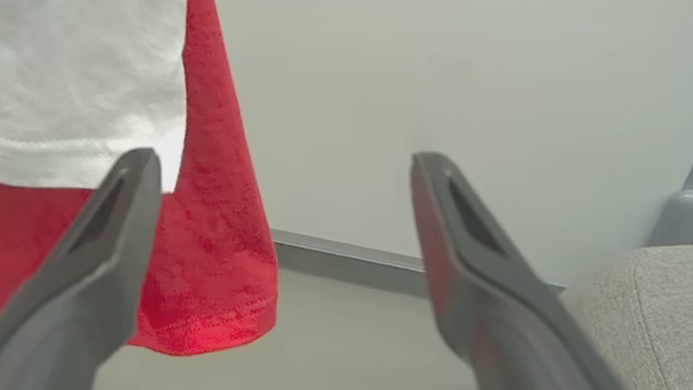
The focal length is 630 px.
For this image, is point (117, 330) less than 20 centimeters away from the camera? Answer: yes
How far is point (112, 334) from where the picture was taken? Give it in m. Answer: 0.087 meters
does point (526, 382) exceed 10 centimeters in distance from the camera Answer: no
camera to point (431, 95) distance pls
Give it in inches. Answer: 26.3 inches
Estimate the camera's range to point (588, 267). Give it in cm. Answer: 76.3 centimeters
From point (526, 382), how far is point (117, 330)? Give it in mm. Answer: 54 millimeters
